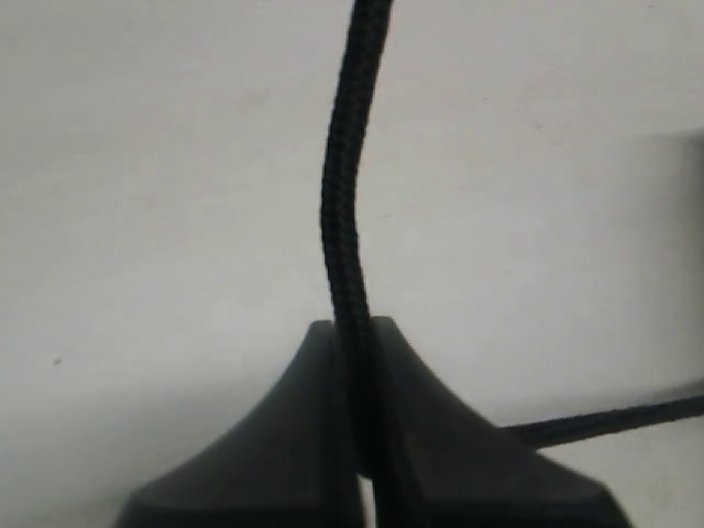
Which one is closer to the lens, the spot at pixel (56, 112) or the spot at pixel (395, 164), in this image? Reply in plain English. The spot at pixel (56, 112) is nearer.
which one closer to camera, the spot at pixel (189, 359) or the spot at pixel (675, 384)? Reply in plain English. the spot at pixel (189, 359)
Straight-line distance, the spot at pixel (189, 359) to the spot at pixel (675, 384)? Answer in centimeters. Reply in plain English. Just about 28.0 cm.
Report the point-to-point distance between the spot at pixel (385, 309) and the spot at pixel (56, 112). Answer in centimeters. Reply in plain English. Roughly 19.5 cm in a straight line.
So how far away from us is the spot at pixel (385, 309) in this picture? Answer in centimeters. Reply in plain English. Depth: 28.8 cm.
